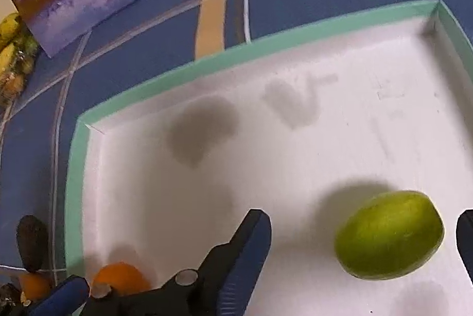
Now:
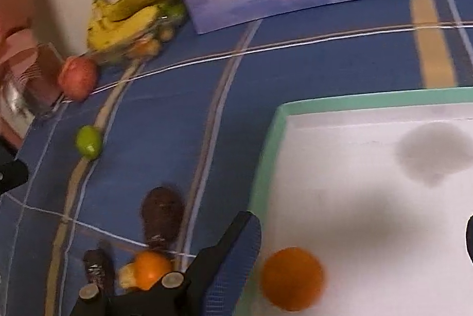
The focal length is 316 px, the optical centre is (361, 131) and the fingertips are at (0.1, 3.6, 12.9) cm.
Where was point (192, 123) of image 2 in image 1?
[44, 148]
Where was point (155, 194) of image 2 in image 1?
[22, 223]
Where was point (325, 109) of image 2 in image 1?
[112, 109]
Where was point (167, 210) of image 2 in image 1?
[31, 235]
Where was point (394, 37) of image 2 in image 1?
[184, 16]
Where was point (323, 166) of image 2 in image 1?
[120, 166]
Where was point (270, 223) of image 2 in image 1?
[89, 230]
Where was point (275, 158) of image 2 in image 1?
[83, 168]
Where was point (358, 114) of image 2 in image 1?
[136, 108]
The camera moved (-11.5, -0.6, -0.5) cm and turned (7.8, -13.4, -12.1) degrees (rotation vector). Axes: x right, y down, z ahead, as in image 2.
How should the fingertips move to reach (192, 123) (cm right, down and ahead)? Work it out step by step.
In image 1: (44, 148)
Lens distortion: too large to triangulate
Depth ~ 28.9 cm
Right of the camera ~ -17.2 cm
Down from the camera ~ -0.8 cm
From the fingertips = (right, down, depth) - fingertips = (-17.2, -0.8, 28.9) - (0.1, 3.6, 12.9) = (-17.3, -4.4, 16.0) cm
Is that point where the fingertips would close? no
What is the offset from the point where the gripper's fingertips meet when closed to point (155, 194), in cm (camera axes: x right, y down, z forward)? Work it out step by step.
In image 1: (22, 223)
Lens distortion: too large to triangulate
Depth ~ 21.5 cm
Right of the camera ~ -16.9 cm
Down from the camera ~ 5.1 cm
From the fingertips = (right, down, depth) - fingertips = (-16.9, 5.1, 21.5) - (0.1, 3.6, 12.9) = (-17.0, 1.5, 8.6) cm
Is that point where the fingertips would close? no
